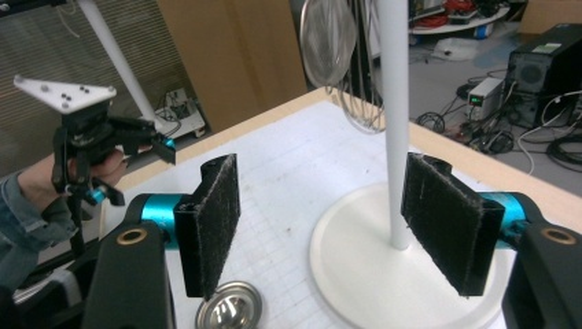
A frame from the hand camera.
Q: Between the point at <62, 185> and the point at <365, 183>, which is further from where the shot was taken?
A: The point at <365, 183>
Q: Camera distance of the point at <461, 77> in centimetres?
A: Around 196.5 centimeters
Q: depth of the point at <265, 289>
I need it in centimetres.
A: Around 34.1 centimeters
